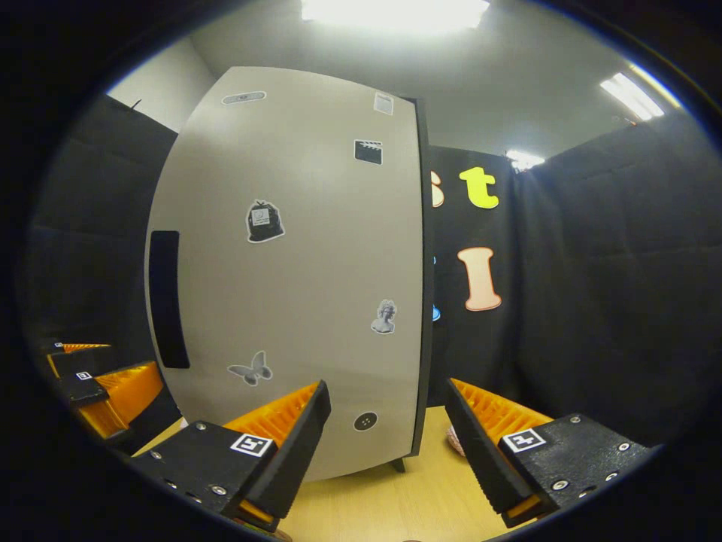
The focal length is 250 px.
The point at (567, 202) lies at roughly 727 millimetres from the camera.
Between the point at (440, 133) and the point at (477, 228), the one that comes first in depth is the point at (477, 228).
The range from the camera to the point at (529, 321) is 824 millimetres.
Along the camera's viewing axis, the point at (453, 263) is 928 millimetres out.
